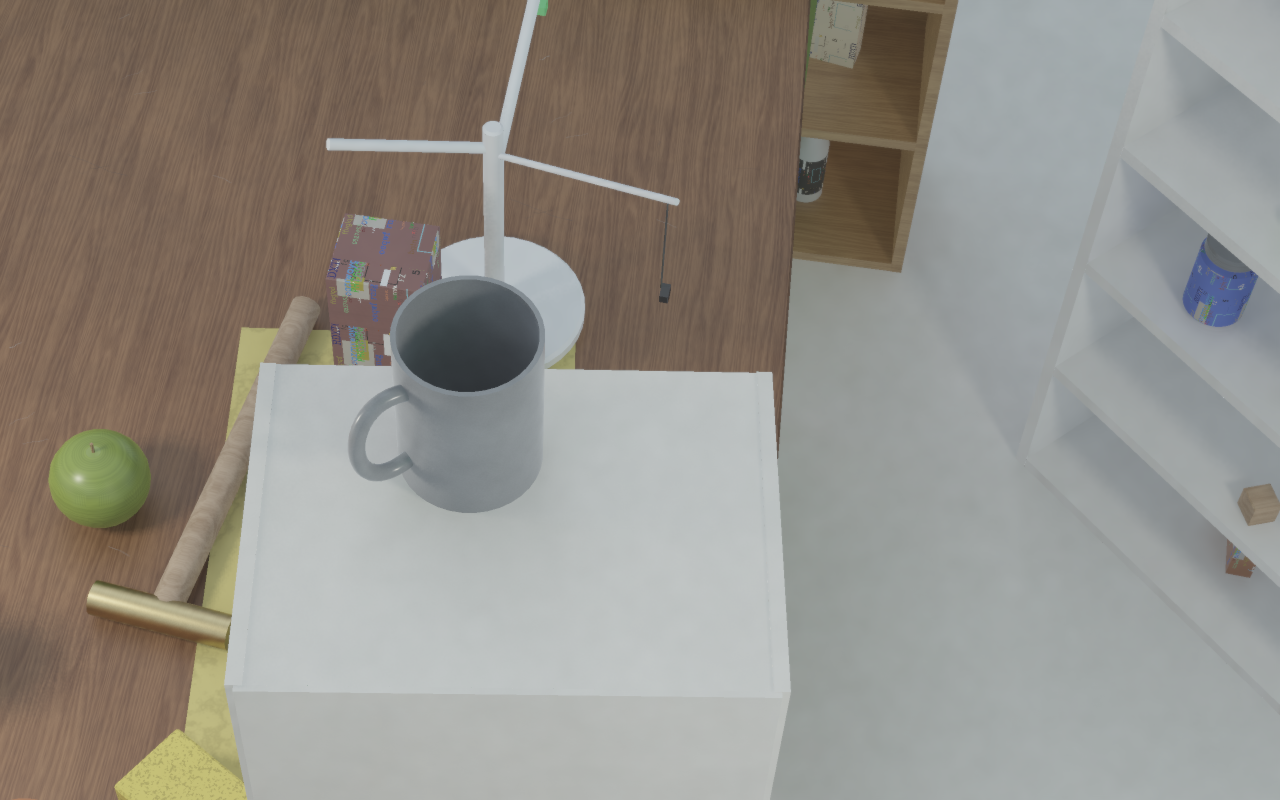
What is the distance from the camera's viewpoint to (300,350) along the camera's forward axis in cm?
186.6

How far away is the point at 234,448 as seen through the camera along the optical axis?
1792mm

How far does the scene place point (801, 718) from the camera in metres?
2.574

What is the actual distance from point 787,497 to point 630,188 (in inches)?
45.18

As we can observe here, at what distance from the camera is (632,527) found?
1.305m

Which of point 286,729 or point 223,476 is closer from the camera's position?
point 286,729

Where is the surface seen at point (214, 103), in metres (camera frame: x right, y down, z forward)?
(-0.383, -0.267, 2.050)

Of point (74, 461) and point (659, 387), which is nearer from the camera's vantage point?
point (659, 387)

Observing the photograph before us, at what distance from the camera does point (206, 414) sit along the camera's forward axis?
6.045ft

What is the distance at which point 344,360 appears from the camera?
174.2cm

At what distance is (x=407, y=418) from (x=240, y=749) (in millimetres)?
214

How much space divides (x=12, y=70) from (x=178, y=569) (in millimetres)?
588

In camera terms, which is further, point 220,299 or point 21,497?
point 220,299

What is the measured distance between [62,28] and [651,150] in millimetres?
558

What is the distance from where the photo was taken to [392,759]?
129.4 centimetres

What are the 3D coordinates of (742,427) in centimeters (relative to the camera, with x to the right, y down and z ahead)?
(6.1, 1.6, 135.2)

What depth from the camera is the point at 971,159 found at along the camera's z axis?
3106mm

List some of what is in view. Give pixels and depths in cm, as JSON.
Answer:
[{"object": "hammer", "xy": [204, 521], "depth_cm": 174.9}]
